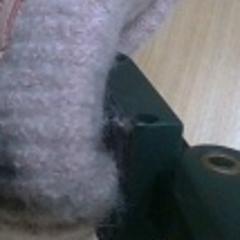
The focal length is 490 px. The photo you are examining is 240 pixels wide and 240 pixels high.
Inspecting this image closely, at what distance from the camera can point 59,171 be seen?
8.5cm

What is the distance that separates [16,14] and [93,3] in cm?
1.5

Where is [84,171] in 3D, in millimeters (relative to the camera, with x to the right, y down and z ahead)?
(-6, 9, 85)

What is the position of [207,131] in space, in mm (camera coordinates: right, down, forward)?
(31, 4, 203)

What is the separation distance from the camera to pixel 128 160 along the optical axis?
81 millimetres

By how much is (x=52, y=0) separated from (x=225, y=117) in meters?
0.127

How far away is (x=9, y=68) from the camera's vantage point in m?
0.090

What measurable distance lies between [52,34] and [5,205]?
0.108 ft

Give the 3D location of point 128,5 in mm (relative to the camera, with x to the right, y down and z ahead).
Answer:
(2, -23, 101)

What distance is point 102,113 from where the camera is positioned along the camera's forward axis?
0.295 feet

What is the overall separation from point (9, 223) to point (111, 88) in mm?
32

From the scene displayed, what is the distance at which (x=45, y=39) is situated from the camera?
0.292ft

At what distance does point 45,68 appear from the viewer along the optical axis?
0.088m

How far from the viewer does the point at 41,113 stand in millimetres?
87

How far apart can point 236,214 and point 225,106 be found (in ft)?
0.467

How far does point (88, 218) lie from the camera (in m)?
0.088

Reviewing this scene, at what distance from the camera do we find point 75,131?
0.086 metres
